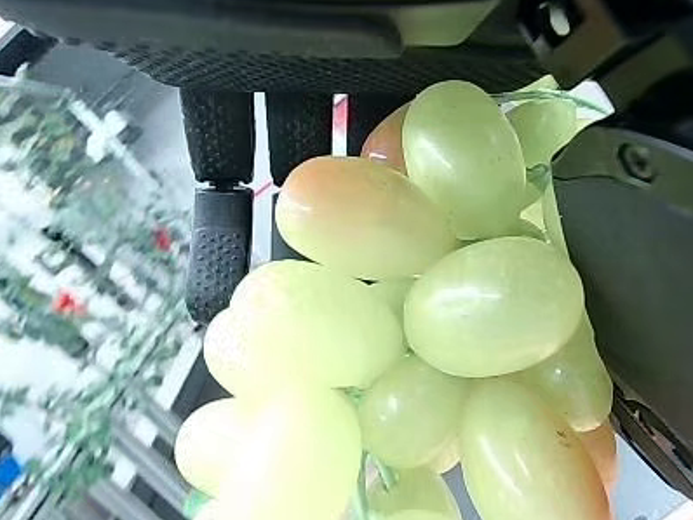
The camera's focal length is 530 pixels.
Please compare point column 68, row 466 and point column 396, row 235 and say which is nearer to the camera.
point column 396, row 235

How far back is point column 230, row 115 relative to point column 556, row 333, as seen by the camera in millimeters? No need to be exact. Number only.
52

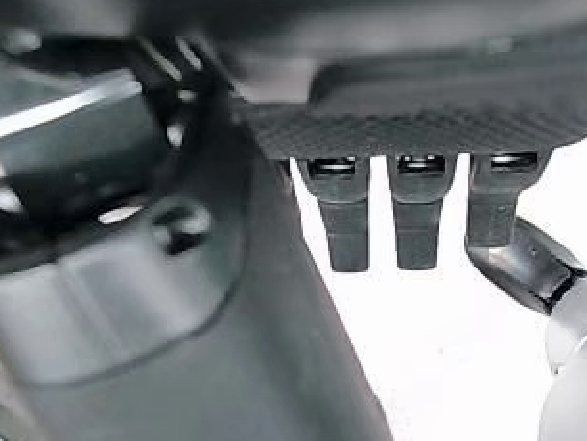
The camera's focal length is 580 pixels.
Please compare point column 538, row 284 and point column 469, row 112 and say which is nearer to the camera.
point column 469, row 112

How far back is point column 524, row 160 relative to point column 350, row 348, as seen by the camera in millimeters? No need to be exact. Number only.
58

